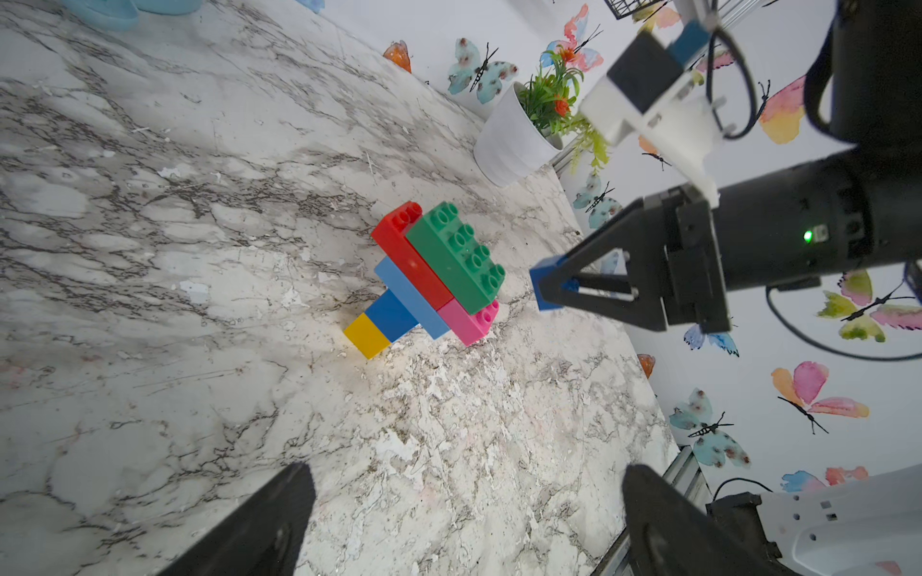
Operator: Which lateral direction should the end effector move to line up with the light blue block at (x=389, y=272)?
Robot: left
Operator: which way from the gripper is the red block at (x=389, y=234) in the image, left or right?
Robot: left
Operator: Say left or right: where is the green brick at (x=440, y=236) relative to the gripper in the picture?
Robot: left
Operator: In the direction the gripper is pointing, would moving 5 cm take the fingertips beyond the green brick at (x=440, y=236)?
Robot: nope
